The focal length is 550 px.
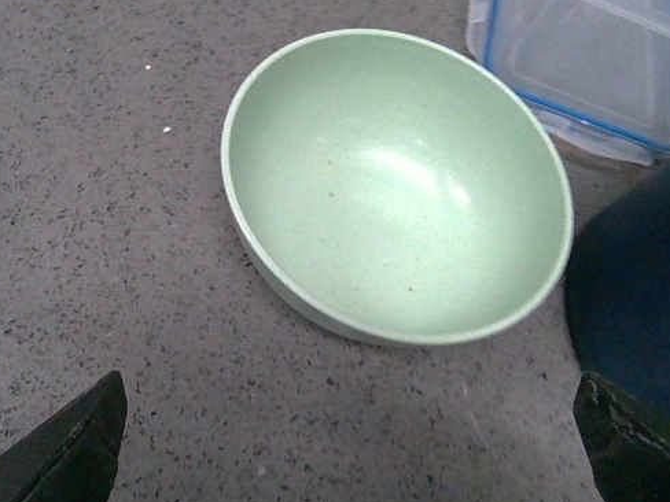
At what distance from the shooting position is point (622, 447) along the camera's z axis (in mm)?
89

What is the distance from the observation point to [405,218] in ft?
0.855

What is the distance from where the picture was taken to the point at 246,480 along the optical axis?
0.640 feet

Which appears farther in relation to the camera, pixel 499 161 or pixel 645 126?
pixel 645 126

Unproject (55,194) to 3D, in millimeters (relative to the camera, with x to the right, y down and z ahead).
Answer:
(-119, -24, 226)

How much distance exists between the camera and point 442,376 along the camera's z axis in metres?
0.234

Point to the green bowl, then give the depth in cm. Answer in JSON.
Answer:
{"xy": [398, 191], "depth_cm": 26.4}

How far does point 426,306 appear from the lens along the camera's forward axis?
234mm

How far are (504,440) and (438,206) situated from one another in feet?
0.352

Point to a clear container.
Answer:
[597, 40]

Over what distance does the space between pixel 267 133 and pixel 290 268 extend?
5.6 cm

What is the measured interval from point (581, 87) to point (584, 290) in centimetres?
12.0

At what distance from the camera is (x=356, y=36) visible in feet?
0.750

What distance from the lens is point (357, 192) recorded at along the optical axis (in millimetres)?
260

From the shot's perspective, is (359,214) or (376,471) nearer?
(376,471)

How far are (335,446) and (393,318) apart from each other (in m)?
0.057

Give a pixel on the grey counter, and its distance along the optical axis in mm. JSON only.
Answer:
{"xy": [22, 135], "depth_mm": 235}

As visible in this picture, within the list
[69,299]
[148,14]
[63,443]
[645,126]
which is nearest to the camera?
[63,443]

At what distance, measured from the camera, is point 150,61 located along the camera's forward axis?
27.1cm

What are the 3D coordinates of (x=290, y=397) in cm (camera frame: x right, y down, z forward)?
(-1.8, 5.8, 21.3)
